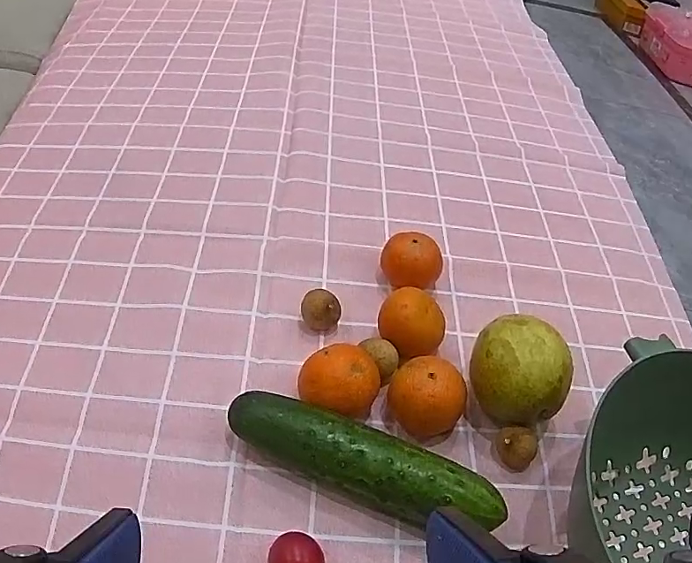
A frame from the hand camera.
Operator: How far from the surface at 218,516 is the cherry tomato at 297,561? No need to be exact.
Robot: approx. 6 cm
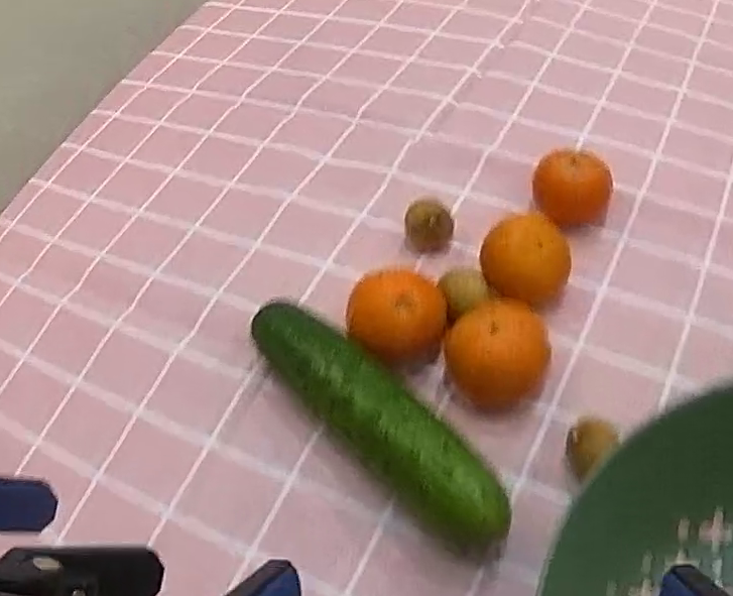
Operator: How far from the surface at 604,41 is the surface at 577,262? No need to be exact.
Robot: approx. 22 cm
